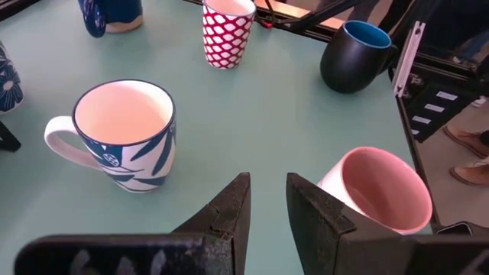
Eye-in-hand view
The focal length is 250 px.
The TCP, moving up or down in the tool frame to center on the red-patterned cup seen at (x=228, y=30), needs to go 8.4 centimeters up.
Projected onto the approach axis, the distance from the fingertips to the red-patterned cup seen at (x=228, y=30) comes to 32.5 centimeters.
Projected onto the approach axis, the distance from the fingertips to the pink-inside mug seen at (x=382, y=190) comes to 16.2 centimeters.
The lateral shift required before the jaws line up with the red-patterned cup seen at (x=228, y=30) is 4.1 centimeters left.
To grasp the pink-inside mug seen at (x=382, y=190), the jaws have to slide right.
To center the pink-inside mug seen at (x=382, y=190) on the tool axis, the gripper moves 15.3 centimeters right and 10.3 centimeters down.
